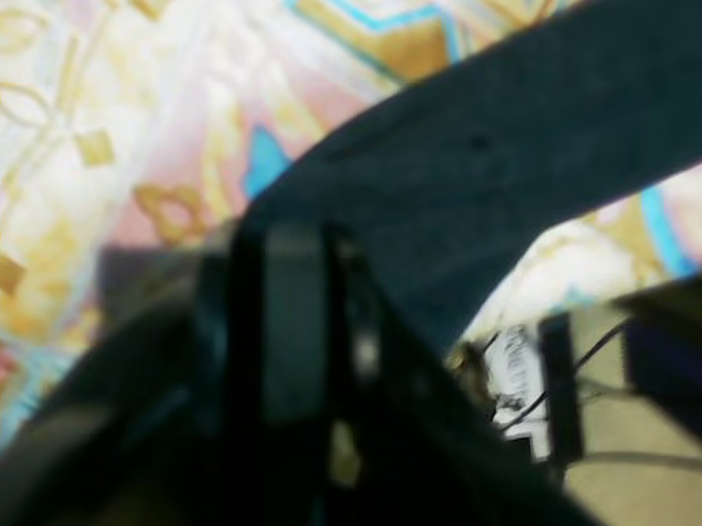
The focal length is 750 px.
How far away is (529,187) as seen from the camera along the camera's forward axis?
162 mm

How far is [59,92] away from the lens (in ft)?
0.504

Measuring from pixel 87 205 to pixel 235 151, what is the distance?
34 millimetres

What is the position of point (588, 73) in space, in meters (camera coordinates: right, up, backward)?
(0.048, 0.038, -0.161)

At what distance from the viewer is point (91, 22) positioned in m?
0.152

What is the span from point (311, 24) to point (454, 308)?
0.219 ft

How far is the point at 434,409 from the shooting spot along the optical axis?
0.082 m

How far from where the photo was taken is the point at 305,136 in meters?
0.163

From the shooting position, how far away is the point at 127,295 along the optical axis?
163 millimetres

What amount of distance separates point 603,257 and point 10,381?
0.138 m

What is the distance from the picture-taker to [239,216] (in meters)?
0.164

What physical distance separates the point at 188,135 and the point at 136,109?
0.040ft

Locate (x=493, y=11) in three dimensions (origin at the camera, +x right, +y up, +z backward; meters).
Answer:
(0.029, 0.052, -0.164)

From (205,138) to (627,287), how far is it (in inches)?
4.07

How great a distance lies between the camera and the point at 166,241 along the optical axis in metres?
0.162

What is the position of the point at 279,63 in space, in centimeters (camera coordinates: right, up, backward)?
(-1.6, 4.2, -16.0)

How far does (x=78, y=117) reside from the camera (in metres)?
0.155

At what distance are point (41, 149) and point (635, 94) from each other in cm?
12.4
